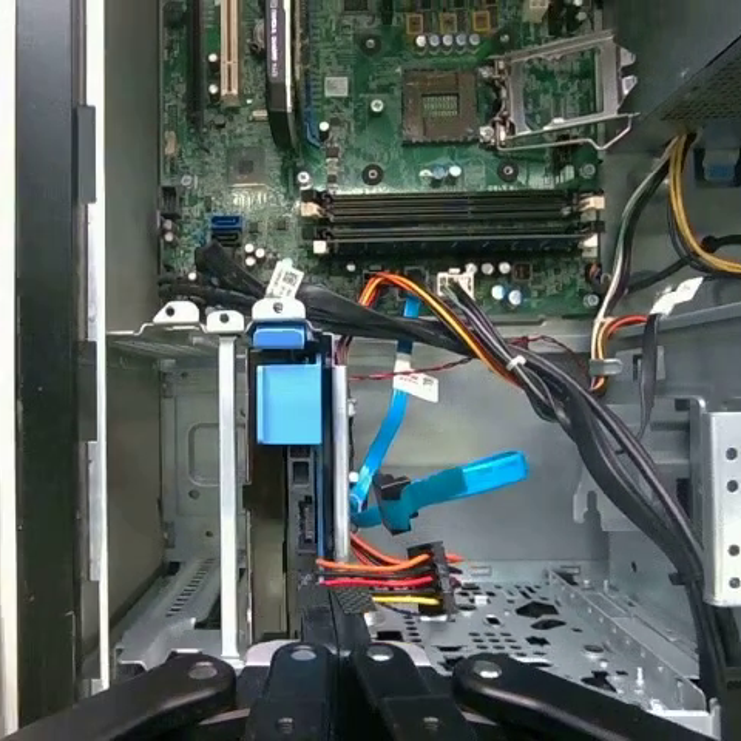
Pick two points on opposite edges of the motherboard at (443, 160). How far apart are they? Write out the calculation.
Real span ≈ 24.3 cm
Opposite edges: (162, 160), (599, 160)
Span in the image = 599 - 162 = 437 px
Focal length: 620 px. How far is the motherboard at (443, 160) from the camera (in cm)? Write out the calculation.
Distance = focal length · real span / span in the image = 620 · 24.3 / 437 = 34.5 cm
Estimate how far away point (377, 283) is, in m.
0.308
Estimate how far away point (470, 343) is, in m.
0.284
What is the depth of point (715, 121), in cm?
30.5
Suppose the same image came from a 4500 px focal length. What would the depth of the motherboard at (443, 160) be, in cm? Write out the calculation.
Distance = focal length · real span / span in the image = 4500 · 24.3 / 437 = 250.2 cm
